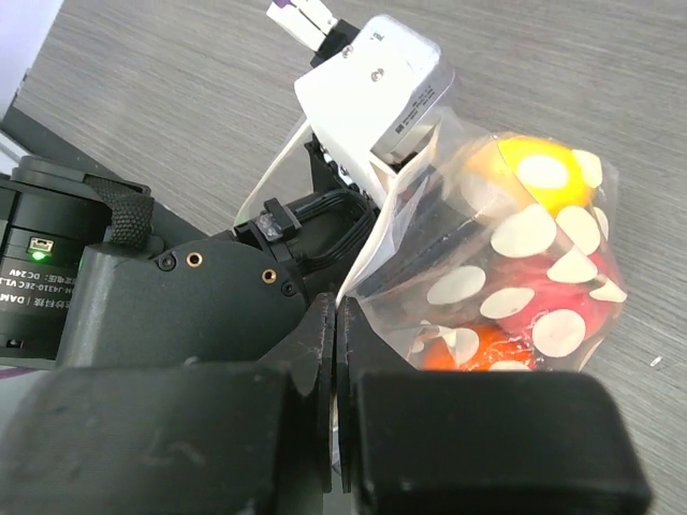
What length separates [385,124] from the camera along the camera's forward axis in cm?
15.2

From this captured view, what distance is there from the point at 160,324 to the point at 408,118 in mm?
109

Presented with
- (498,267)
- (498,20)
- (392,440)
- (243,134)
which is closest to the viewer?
(392,440)

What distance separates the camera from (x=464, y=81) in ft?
1.122

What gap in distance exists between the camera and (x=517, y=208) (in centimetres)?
16.9

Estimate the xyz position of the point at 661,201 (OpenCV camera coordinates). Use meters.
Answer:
(0.216, -0.038, 0.284)

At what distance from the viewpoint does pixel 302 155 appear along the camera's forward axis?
0.385 meters

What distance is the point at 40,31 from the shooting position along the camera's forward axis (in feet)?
1.808

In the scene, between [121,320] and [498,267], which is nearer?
[121,320]

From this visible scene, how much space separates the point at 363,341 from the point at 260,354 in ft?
0.126

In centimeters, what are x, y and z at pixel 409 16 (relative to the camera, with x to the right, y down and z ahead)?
(5.7, -21.1, 36.7)

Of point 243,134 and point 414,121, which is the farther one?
point 243,134

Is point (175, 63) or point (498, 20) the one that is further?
point (175, 63)

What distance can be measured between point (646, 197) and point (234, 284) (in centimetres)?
29.6

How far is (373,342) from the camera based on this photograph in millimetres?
99

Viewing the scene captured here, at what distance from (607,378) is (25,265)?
1.095ft

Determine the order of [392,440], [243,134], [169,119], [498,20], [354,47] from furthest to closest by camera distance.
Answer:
[169,119], [243,134], [498,20], [354,47], [392,440]

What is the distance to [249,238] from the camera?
0.152m

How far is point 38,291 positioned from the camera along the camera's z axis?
160 millimetres

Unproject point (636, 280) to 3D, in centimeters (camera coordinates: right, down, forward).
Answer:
(19.8, 1.6, 28.4)

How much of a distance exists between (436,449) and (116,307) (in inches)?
4.06

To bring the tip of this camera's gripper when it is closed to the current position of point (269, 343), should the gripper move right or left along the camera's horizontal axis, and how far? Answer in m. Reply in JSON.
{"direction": "left", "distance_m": 0.019}

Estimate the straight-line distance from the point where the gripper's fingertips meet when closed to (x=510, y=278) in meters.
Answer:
0.077

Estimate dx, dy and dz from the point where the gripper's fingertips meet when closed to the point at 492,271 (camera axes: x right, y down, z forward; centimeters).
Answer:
(6.4, -1.2, 2.4)

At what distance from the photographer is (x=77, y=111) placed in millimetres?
503

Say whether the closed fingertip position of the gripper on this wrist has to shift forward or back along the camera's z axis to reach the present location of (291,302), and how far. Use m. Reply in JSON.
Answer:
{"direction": "back", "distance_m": 0.021}

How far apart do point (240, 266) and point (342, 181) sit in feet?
0.296
